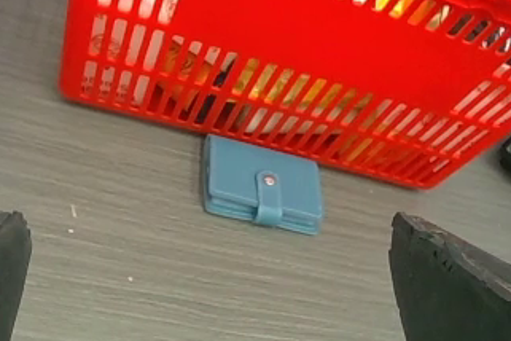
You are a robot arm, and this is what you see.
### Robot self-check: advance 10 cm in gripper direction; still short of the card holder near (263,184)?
yes

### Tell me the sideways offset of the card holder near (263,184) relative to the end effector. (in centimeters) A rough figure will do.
right by 4 cm

